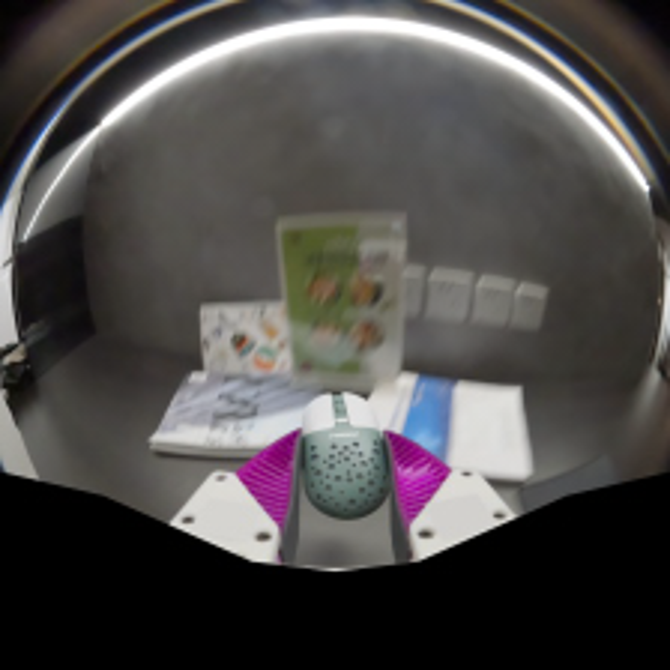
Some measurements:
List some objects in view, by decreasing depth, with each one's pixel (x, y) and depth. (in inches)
1. white patterned card: [237, 336]; 21.1 in
2. white wall socket: [414, 276]; 18.9 in
3. white wall socket: [450, 291]; 18.9 in
4. white wall socket: [495, 294]; 18.3 in
5. white wall socket: [530, 300]; 17.8 in
6. gray and white magazine: [210, 414]; 16.0 in
7. blue and white book: [483, 429]; 14.3 in

